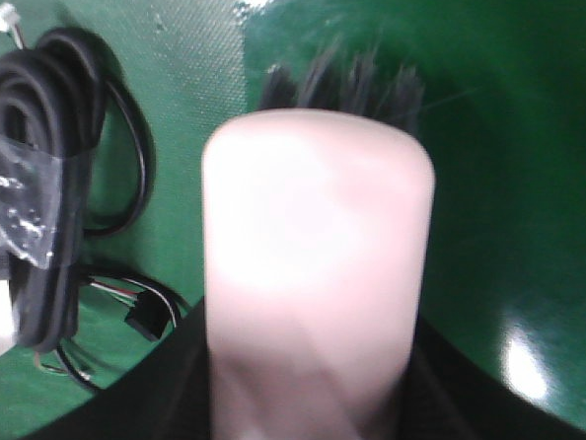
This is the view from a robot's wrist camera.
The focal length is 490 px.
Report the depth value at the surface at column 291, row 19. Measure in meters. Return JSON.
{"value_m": 0.132}
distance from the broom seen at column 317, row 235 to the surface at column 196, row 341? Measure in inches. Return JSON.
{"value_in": 1.2}
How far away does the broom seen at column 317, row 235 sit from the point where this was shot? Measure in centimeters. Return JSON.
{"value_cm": 8.5}
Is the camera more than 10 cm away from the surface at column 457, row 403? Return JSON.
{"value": false}
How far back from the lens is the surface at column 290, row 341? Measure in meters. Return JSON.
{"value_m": 0.089}
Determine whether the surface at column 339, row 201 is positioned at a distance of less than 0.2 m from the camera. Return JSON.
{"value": true}
